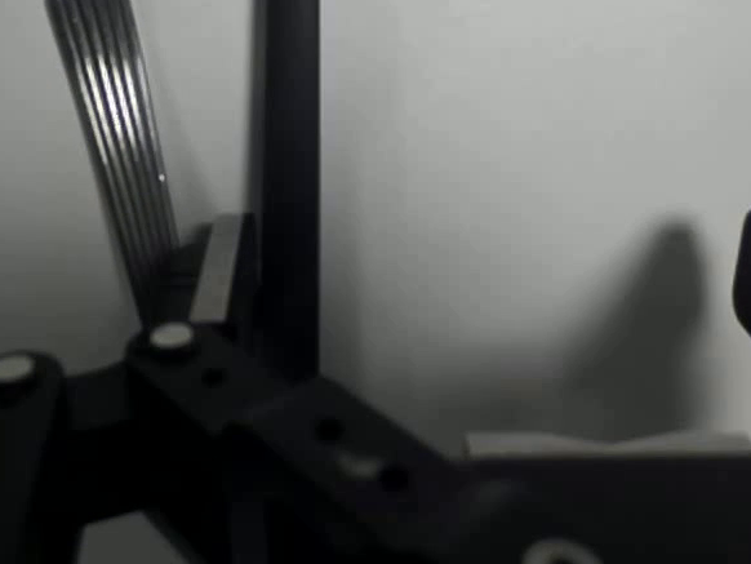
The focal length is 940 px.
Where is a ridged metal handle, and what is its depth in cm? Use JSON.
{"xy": [106, 76], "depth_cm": 16.8}
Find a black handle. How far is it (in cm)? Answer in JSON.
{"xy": [293, 102], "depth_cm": 16.6}
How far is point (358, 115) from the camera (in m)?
0.175
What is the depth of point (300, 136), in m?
0.167
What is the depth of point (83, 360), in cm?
17.6
